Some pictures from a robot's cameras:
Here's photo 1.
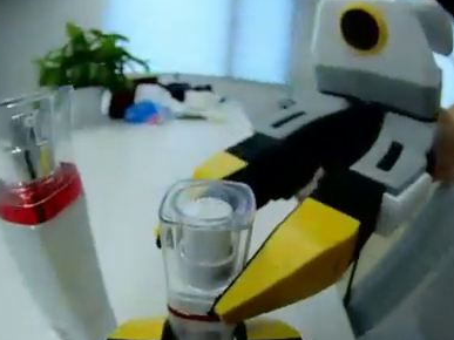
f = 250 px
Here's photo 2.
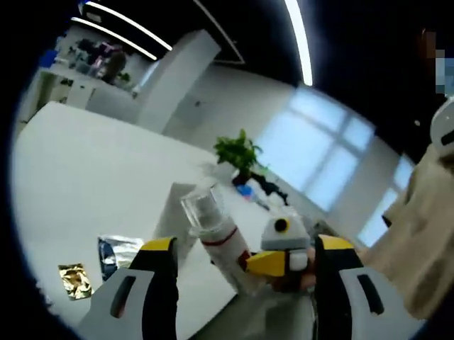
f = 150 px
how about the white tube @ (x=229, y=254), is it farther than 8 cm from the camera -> Yep
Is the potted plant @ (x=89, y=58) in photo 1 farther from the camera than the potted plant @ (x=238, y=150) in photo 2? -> Nope
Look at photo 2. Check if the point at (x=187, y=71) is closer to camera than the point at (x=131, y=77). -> Yep
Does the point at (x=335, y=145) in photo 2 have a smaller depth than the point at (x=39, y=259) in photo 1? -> Nope
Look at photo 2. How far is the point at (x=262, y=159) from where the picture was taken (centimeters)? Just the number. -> 241.2
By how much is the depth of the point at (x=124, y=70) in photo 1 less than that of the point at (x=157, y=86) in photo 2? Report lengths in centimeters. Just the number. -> 119.1
